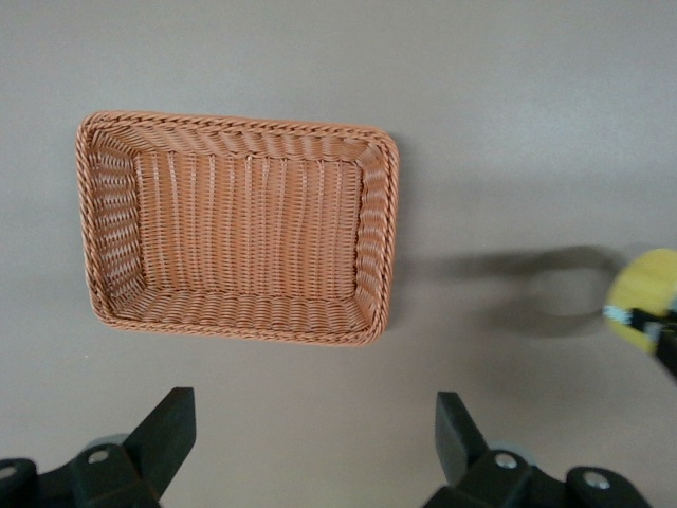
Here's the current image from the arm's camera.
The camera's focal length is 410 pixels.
If this image were projected onto a see-through screen, is the tape on the left or right for viewers behind the screen?
left
If the wrist camera were remounted upside down, on which side of the tape would the gripper show up in its photos, left or right?
right
